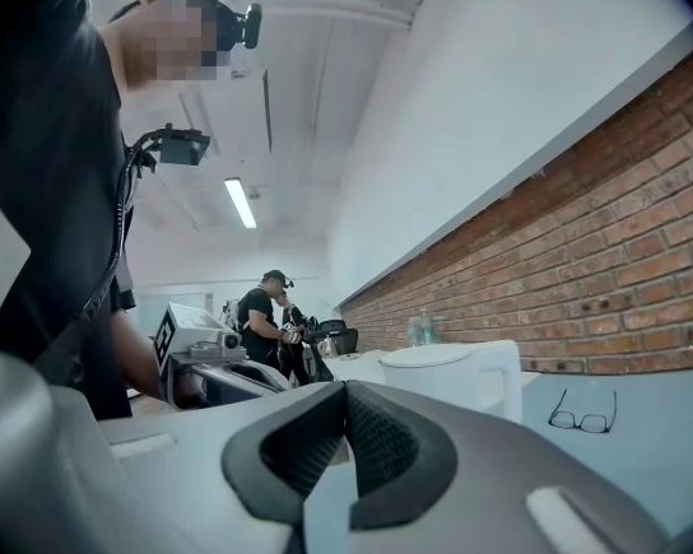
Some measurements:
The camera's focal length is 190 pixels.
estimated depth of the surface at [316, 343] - 6.0 feet
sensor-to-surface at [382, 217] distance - 5.0 feet
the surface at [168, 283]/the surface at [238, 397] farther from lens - The surface at [168, 283]
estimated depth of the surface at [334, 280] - 11.4 feet
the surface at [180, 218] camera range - 10.9 feet
